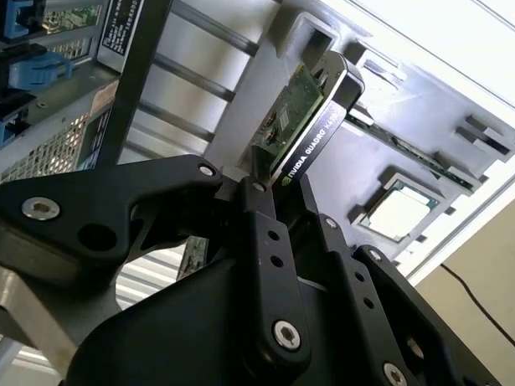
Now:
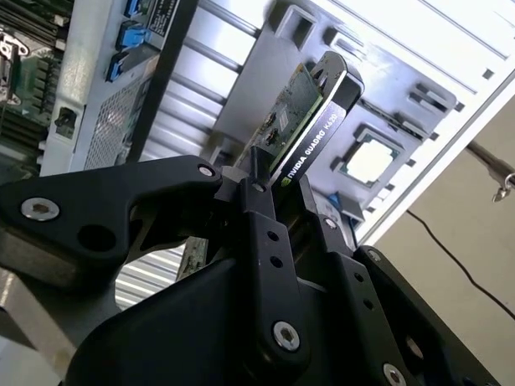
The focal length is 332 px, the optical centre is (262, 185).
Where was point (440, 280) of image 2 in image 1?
[450, 296]
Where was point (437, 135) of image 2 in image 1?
[487, 177]
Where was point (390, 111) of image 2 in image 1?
[429, 150]
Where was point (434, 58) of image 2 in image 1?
[491, 81]
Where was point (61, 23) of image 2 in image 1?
out of view
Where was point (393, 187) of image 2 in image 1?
[425, 238]
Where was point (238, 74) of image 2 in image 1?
[228, 102]
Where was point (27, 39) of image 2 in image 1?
out of view
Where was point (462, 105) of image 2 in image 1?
out of view
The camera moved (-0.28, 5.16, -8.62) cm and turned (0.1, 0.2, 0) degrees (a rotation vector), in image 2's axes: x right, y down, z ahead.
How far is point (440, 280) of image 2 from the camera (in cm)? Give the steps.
In image 1: (450, 296)
Lens distortion: small
Corrected for the turn = (450, 296) rotated by (-0.1, -0.2, 0) degrees = (449, 296)
Parallax in y = 296 − 280 = 16 px
Pixels from centre = 296 − 185 = 111 px
Depth = (focal length × move down − pixels from centre × move ahead) ÷ parallax = (332 × 5.16 − 111 × (-8.62)) ÷ 16 = (1713.12 − (-956.82)) ÷ 16 = 2669.94 ÷ 16 = 166.9 cm
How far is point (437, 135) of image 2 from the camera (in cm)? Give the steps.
In image 1: (487, 177)
Lens distortion: small
Corrected for the turn = (487, 177) rotated by (-0.1, -0.2, 0) degrees = (485, 178)
Parallax in x = 485 − 437 = 48 px
Pixels from centre = 485 − 262 = 223 px
Depth = (focal length × move right − pixels from centre × move ahead) ÷ parallax = (332 × (-0.28) − 223 × (-8.62)) ÷ 48 = (-92.96 − (-1922.26)) ÷ 48 = 1829.3 ÷ 48 = 38.1 cm
